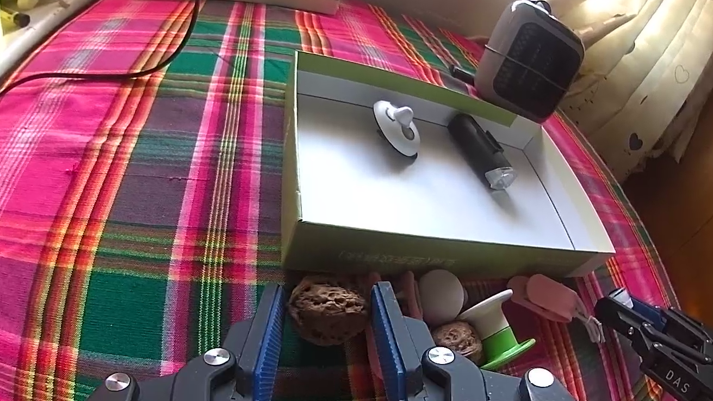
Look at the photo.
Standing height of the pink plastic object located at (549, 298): 24 mm
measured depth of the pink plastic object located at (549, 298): 155 mm
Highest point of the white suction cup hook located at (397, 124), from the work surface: 28 mm
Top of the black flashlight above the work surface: 26 mm
